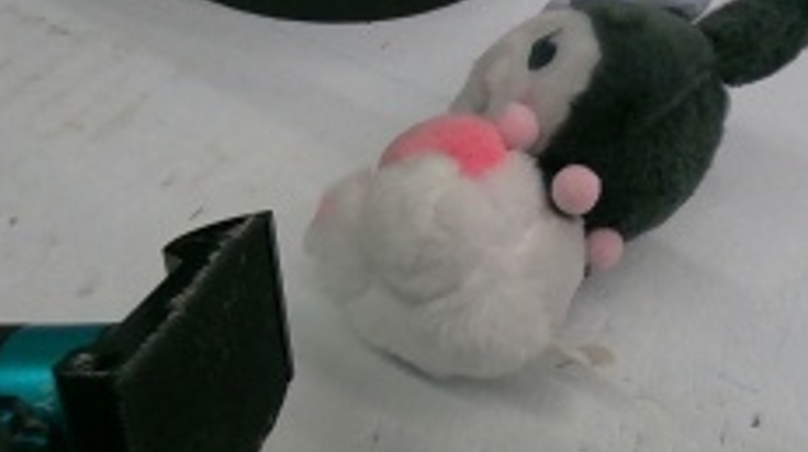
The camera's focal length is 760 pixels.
Is the small plush toy at pixel (x=442, y=243) small enough across to fit a 3 cm opening? Write 1 for yes and 0 for no.
0
distance from camera to the small plush toy at pixel (x=442, y=243)? Tell me briefly.
Depth: 14.0 cm.
